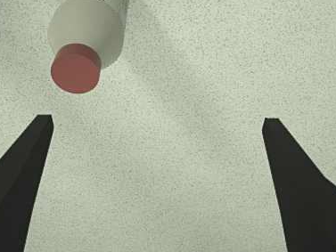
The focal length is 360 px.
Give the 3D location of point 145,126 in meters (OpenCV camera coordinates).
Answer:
(-0.028, -0.001, 0.447)

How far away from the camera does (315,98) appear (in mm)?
427

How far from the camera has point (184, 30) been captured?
0.36m

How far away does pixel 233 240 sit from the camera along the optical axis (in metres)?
0.63

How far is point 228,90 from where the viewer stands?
414 mm

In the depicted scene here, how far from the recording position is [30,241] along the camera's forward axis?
61.4 cm

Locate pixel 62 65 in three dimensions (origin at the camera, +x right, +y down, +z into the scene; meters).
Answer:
(-0.064, -0.037, 0.213)

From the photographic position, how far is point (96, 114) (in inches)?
16.98

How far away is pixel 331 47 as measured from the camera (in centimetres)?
38.0

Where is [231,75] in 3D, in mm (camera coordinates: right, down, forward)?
(71, -58, 400)

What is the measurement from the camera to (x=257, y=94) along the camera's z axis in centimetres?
41.9

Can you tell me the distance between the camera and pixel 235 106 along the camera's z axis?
43.0cm
